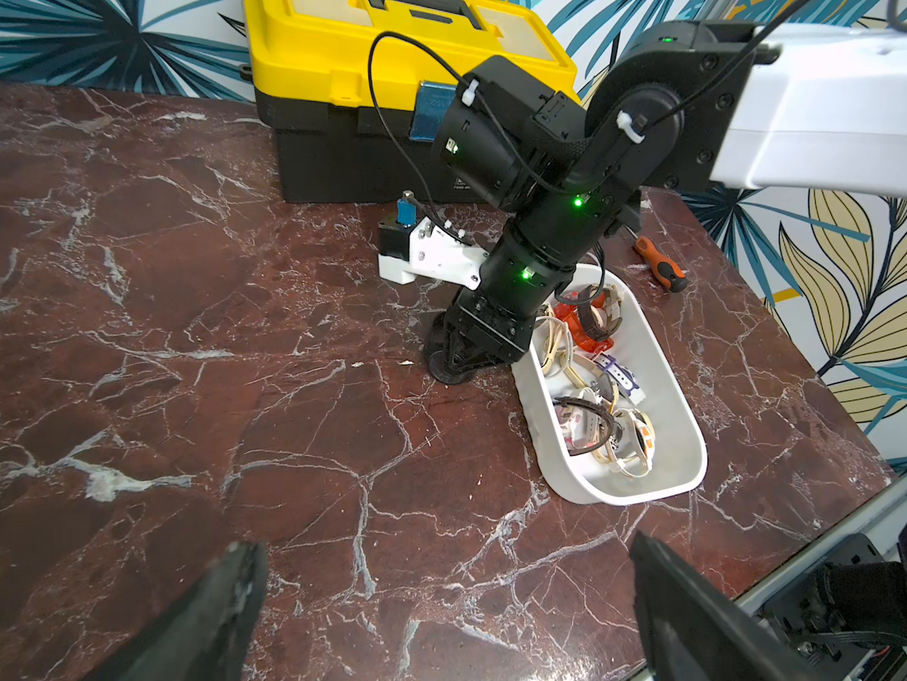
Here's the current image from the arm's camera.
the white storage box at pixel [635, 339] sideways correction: 220mm right.
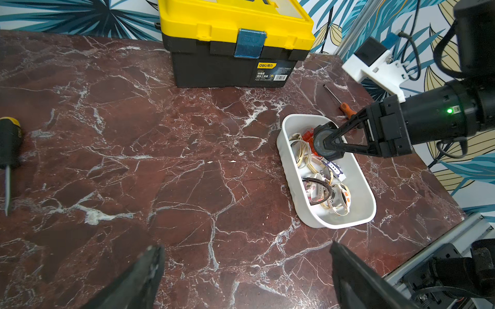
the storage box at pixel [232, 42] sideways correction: 30mm left.
